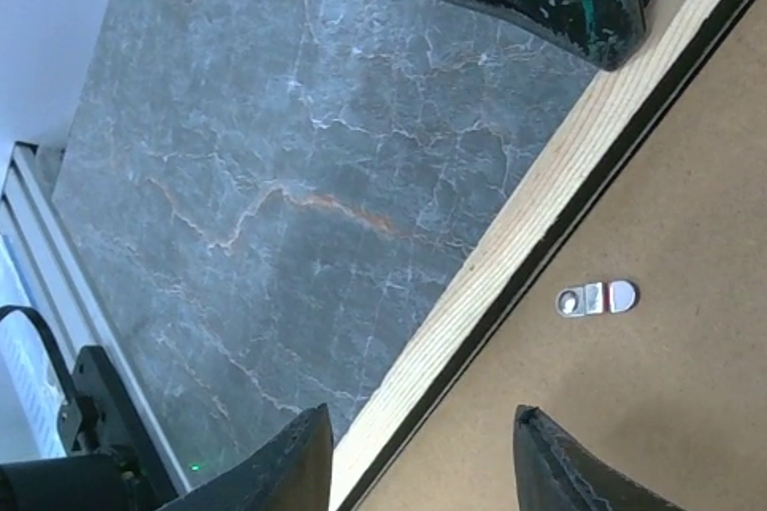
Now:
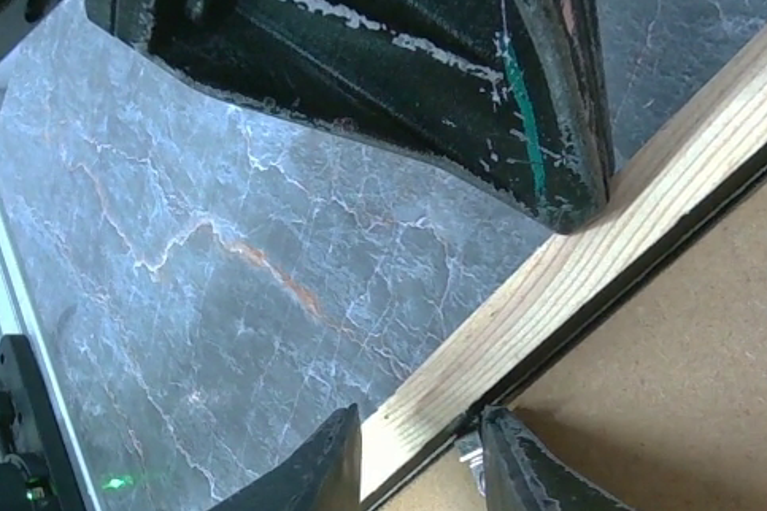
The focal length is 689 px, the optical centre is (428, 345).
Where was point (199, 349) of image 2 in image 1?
[278, 300]
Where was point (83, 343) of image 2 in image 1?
[160, 334]
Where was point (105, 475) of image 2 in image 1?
[191, 447]
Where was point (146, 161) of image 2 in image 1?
[213, 154]
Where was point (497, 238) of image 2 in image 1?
[546, 117]
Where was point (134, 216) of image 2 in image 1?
[204, 206]
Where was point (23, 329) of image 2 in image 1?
[98, 341]
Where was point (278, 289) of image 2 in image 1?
[350, 223]
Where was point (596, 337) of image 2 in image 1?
[645, 152]
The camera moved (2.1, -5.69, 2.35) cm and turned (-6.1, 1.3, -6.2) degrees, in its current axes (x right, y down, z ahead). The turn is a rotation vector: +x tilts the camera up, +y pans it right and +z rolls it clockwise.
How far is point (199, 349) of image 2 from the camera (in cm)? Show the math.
Match in image 1: (278, 300)
Lens distortion: small
Without the rotation = (278, 300) rotated by (6.1, -1.3, 6.2) degrees = (269, 208)
Shift in y = 208 − 349 = -141 px
Pixels from centre = 208 − 345 = -137 px
Depth = (focal length × move down − pixels from centre × move ahead) / shift = (689 × (-5.69) − (-137) × 2.35) / (-141) = (-3920.41 − (-321.95)) / (-141) = -3598.46 / (-141) = 25.5 cm
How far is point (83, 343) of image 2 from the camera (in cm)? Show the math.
Match in image 1: (160, 334)
Lens distortion: small
Without the rotation = (160, 334) rotated by (6.1, -1.3, 6.2) degrees = (146, 230)
Shift in y = 230 − 343 = -113 px
Pixels from centre = 230 − 345 = -115 px
Depth = (focal length × move down − pixels from centre × move ahead) / shift = (689 × (-5.69) − (-115) × 2.35) / (-113) = (-3920.41 − (-270.25)) / (-113) = -3650.16 / (-113) = 32.3 cm
